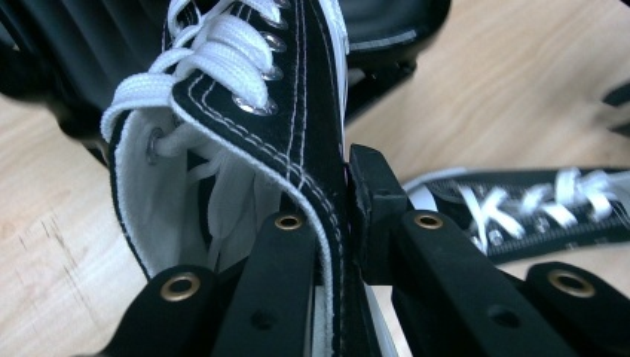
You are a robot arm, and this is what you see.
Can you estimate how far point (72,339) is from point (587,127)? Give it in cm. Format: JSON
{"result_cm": 51.6}
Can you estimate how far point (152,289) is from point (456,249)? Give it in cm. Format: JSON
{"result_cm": 6.1}
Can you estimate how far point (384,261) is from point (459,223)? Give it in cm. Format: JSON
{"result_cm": 18.8}
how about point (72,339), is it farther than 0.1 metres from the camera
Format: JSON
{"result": true}
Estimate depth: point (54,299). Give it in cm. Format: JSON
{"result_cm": 26.7}
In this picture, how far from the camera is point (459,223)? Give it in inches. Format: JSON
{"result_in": 9.7}
